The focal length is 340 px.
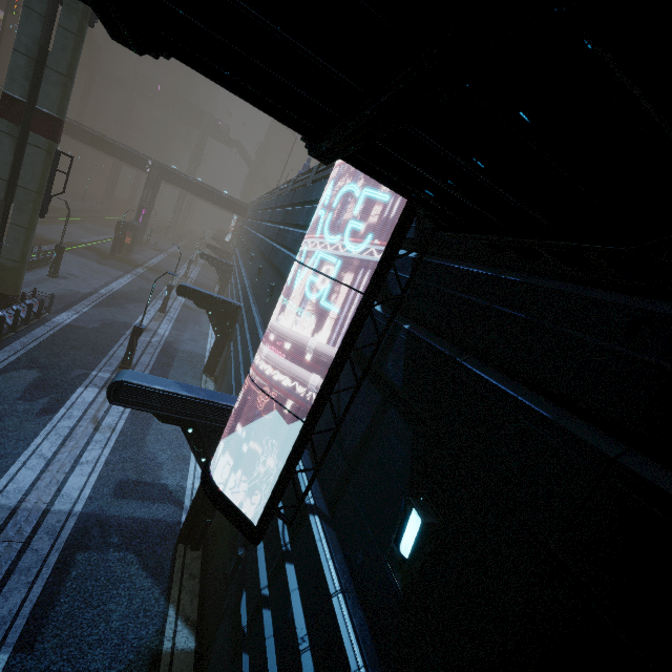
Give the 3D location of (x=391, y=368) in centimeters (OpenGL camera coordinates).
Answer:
(73, -42, -443)

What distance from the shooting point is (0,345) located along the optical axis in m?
15.1

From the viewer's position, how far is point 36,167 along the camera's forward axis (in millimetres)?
15883

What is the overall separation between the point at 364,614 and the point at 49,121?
2212cm

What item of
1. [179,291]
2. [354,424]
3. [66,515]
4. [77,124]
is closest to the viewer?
[354,424]

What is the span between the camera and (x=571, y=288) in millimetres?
2670

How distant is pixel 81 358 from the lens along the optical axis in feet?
55.2

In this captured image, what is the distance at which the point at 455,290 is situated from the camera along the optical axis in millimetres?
3816

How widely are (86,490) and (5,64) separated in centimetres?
8585

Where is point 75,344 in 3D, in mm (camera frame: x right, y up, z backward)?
(-13772, -471, -17734)

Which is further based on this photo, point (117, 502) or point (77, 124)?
point (77, 124)

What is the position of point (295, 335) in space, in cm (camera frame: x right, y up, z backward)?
(-88, 1, -728)

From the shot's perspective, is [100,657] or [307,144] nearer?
[307,144]

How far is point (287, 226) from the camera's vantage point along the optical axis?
16.4 m

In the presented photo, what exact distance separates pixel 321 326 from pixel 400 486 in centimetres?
452

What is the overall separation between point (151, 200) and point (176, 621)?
52326mm

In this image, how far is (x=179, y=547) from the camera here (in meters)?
9.98

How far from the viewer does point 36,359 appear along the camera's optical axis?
600 inches

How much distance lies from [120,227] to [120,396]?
1520 inches

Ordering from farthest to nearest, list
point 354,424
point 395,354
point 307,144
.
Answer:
1. point 354,424
2. point 395,354
3. point 307,144

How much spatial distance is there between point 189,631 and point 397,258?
9978mm

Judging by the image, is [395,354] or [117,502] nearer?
[395,354]

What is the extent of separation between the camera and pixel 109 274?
31.3 meters
